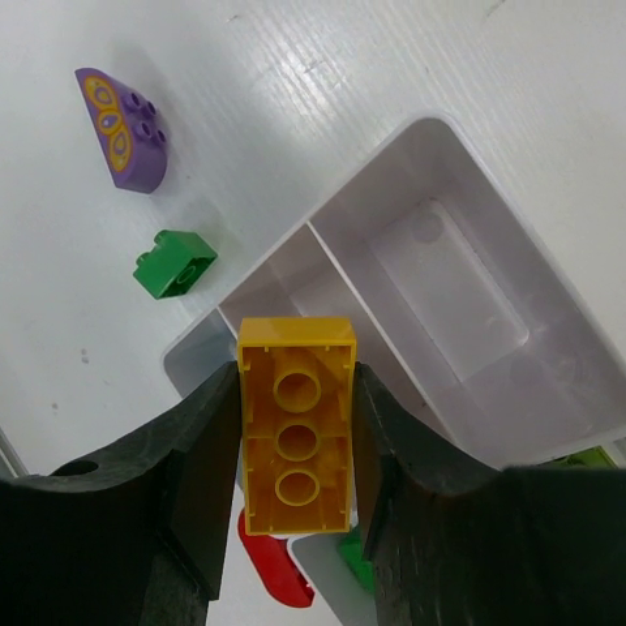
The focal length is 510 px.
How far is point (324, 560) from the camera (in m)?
0.236
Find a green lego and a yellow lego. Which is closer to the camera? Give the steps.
Green lego: at (167, 270), depth ~ 25.9 cm
Yellow lego: at (295, 359), depth ~ 13.6 cm
Comparison: 13.6 < 25.9
Closer: yellow lego
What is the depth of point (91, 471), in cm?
7.1
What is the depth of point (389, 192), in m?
0.188
